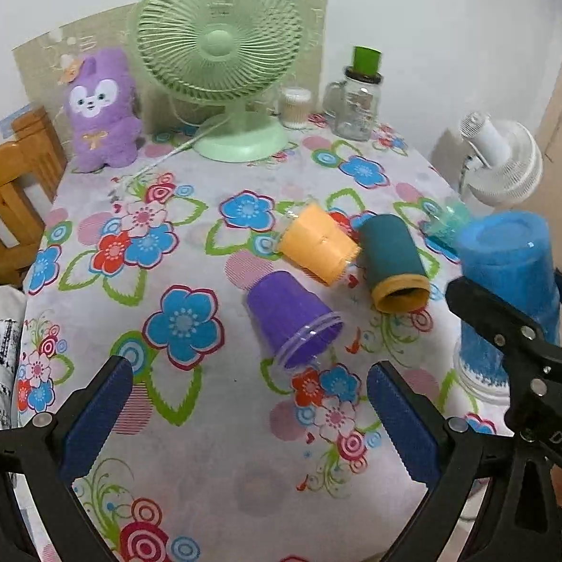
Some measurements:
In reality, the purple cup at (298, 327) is 58 mm wide.
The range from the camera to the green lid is 369 mm.
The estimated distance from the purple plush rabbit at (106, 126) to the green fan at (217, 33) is 257 mm.
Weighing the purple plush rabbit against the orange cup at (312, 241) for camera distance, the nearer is the orange cup.
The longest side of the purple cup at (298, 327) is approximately 90 mm.
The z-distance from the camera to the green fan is 245 mm.
